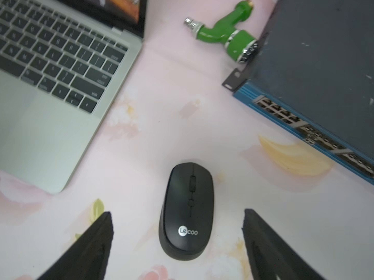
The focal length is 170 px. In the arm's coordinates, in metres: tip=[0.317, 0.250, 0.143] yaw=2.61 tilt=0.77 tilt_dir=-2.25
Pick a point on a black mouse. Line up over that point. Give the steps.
Black mouse: pixel (186, 212)
Going straight down, the gripper lands at: (163, 198)
Offset right in the picture ≈ 0.025 m
Offset up in the picture ≈ -0.012 m
Picture right, in the arm's axes = (cos(yaw), sin(yaw)) = (cos(2.61), sin(2.61)) = (-0.862, 0.507)
Picture up, in the arm's axes = (-sin(yaw), cos(yaw)) = (-0.507, -0.862)
Move = offset right × picture right + offset up × picture up = 0.025 × (-0.862, 0.507) + (-0.012) × (-0.507, -0.862) = (-0.015, 0.023) m
New position = tip + move = (0.317, 0.250) + (-0.015, 0.023) = (0.302, 0.273) m
Length of the move = √((-0.015)² + 0.023²) = 0.027 m
Already lined up (within 0.02 m)? 0.027 ≥ 0.02, so no
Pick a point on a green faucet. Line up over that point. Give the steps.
Green faucet: pixel (226, 32)
Going straight down, the gripper lands at: (163, 198)
Offset right in the picture ≈ 0.085 m
Offset up in the picture ≈ 0.214 m
Picture right, in the arm's axes = (cos(yaw), sin(yaw)) = (cos(2.61), sin(2.61)) = (-0.862, 0.507)
Picture up, in the arm's axes = (-sin(yaw), cos(yaw)) = (-0.507, -0.862)
Move = offset right × picture right + offset up × picture up = 0.085 × (-0.862, 0.507) + 0.214 × (-0.507, -0.862) = (-0.182, -0.141) m
New position = tip + move = (0.317, 0.250) + (-0.182, -0.141) = (0.135, 0.109) m
Length of the move = √((-0.182)² + (-0.141)²) = 0.230 m
Already lined up (within 0.02 m)? 0.230 ≥ 0.02, so no
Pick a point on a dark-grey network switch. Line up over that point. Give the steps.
Dark-grey network switch: pixel (346, 64)
Going straight down, the gripper lands at: (163, 198)
Offset right in the picture ≈ 0.261 m
Offset up in the picture ≈ 0.171 m
Picture right, in the arm's axes = (cos(yaw), sin(yaw)) = (cos(2.61), sin(2.61)) = (-0.862, 0.507)
Picture up, in the arm's axes = (-sin(yaw), cos(yaw)) = (-0.507, -0.862)
Move = offset right × picture right + offset up × picture up = 0.261 × (-0.862, 0.507) + 0.171 × (-0.507, -0.862) = (-0.312, -0.015) m
New position = tip + move = (0.317, 0.250) + (-0.312, -0.015) = (0.005, 0.235) m
Length of the move = √((-0.312)² + (-0.015)²) = 0.312 m
Already lined up (within 0.02 m)? 0.312 ≥ 0.02, so no
